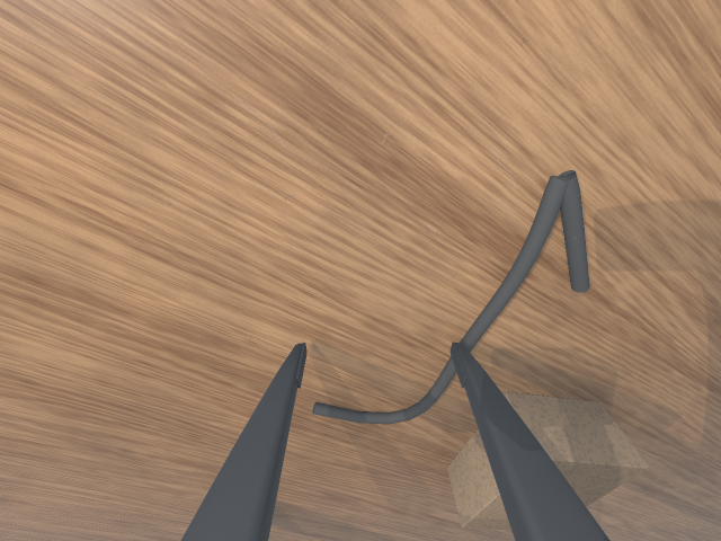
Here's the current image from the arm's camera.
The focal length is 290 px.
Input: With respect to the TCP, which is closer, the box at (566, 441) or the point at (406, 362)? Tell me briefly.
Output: The nearer one: the point at (406, 362).
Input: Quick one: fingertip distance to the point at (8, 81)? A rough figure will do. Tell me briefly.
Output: approx 16 centimeters
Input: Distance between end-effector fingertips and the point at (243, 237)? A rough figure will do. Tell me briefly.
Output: 8 centimeters.
